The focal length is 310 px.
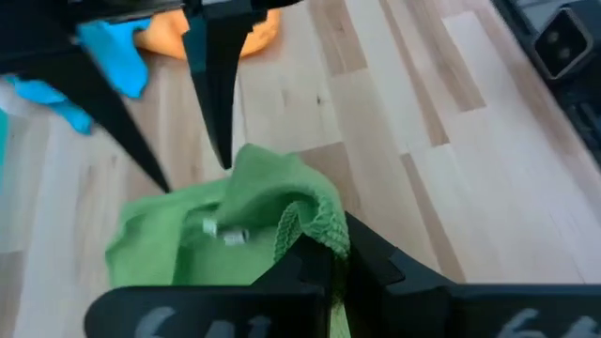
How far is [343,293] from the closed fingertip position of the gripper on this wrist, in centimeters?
3.0

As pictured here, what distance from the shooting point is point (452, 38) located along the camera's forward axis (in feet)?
0.989

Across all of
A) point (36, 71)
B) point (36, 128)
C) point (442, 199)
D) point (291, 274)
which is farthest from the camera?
point (36, 128)

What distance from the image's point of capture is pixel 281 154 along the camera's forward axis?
0.917 feet

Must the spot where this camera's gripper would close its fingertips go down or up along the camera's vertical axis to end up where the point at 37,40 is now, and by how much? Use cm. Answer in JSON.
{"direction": "up", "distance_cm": 6.2}

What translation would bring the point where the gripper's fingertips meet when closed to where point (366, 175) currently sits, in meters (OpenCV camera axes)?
(0.044, -0.017, 0.151)

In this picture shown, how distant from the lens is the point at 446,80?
284 mm

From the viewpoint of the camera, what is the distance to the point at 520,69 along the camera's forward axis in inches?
10.92

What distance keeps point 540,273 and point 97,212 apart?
37.2cm

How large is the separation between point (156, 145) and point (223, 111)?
188 millimetres

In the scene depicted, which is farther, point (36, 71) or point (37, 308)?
point (37, 308)

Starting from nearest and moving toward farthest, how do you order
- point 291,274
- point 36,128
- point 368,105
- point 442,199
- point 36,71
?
point 291,274 < point 36,71 < point 442,199 < point 368,105 < point 36,128

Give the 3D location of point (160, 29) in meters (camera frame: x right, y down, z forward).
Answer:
(-0.163, -0.162, 0.343)

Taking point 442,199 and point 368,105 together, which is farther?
point 368,105

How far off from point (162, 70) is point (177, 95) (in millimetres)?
43

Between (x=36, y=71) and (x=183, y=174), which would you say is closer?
(x=36, y=71)

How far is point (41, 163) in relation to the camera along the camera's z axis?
0.317 metres

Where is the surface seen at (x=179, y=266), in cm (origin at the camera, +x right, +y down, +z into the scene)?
(-10.0, 7.6, 24.6)

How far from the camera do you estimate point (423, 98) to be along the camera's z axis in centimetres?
28.1

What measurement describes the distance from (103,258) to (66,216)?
6.5 cm

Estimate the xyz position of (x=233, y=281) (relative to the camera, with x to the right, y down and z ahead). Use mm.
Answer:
(-54, 84, 233)

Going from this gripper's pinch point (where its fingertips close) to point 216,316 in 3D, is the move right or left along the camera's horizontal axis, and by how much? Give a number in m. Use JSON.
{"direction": "left", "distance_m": 0.020}

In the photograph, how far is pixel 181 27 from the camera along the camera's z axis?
34.3 centimetres

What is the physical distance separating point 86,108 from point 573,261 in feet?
1.003

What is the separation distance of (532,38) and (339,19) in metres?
0.188

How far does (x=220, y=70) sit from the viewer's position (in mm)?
140

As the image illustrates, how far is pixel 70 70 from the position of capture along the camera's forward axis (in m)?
0.107
